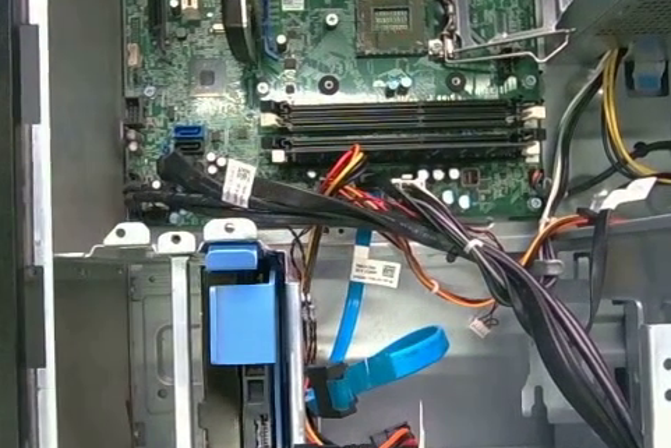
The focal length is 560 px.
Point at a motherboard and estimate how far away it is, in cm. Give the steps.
Position in the image: (289, 41)
Edge pixels: (124, 66), (539, 66)
Size in pixels = 539 - 124 = 415 px
Real size: about 24.4 cm
Depth = focal length * real size / size in pixels = 560 * 24.4 / 415 = 32.9 cm
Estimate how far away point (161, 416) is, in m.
0.336
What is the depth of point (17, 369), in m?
0.166
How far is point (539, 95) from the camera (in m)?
0.323
